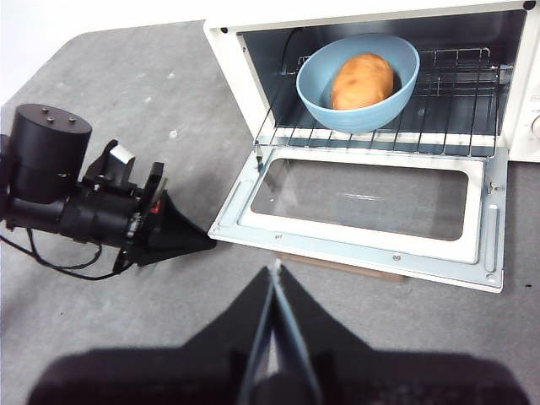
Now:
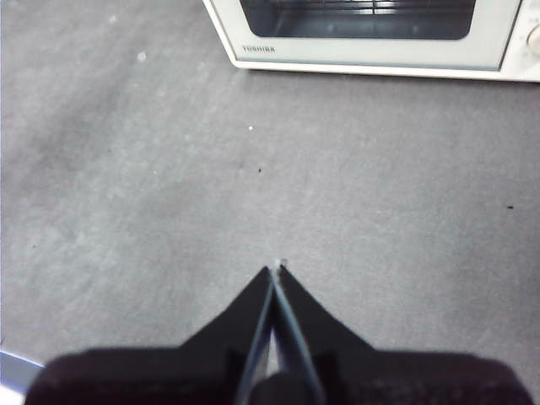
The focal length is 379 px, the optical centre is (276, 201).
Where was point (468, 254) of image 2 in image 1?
[489, 333]
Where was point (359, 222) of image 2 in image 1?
[378, 297]
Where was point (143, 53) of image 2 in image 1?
[174, 131]
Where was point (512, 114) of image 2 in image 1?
[524, 192]
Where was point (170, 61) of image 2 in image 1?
[198, 138]
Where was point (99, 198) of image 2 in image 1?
hidden
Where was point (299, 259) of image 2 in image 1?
hidden
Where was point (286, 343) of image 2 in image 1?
on the gripper
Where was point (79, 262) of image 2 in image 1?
[104, 331]
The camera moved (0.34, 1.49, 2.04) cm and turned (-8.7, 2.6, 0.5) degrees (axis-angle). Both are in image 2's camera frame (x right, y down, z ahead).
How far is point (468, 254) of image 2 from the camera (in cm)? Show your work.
Same point in image 1: (489, 333)
Lens distortion: small
With the camera's turn undone = (489, 333) rotated by (8.7, -2.6, -0.5) degrees = (460, 267)
Disparity in y = 267 - 254 = 13 px
Pixels from centre = 267 - 201 = 66 px
Depth = (focal length * move down - pixels from centre * move ahead) / disparity = (379 * 1.49 - 66 * 2.04) / 13 = (564.71 - 134.64) / 13 = 430.07 / 13 = 33.1 cm
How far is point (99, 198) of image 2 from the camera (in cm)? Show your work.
Same point in image 1: hidden, so can't triangulate
Estimated depth ~ 46.3 cm
